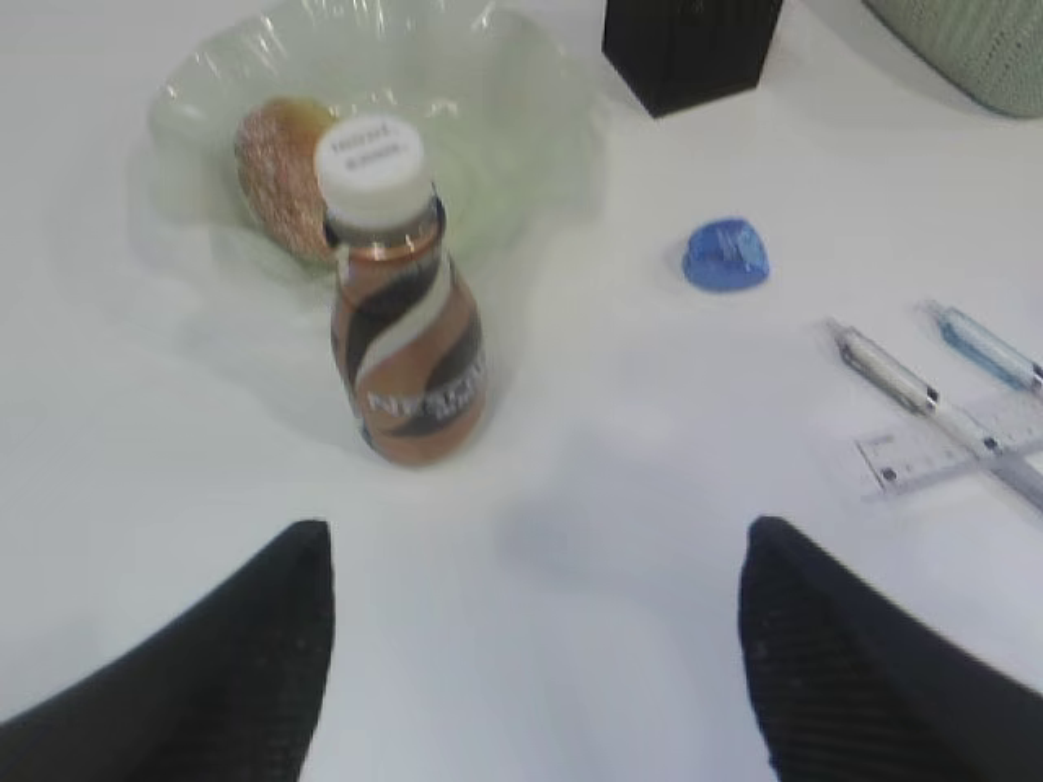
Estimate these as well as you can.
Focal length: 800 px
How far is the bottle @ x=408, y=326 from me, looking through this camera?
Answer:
26.8 cm
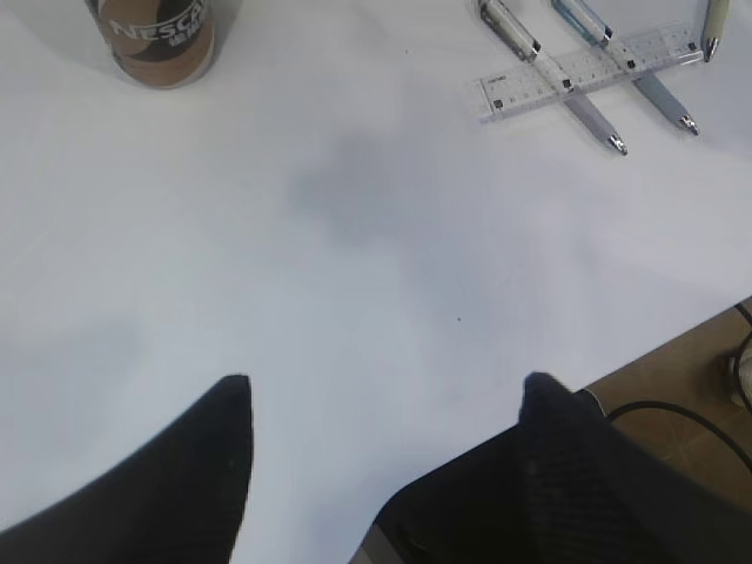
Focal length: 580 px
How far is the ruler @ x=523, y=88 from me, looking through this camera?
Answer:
37.4 cm
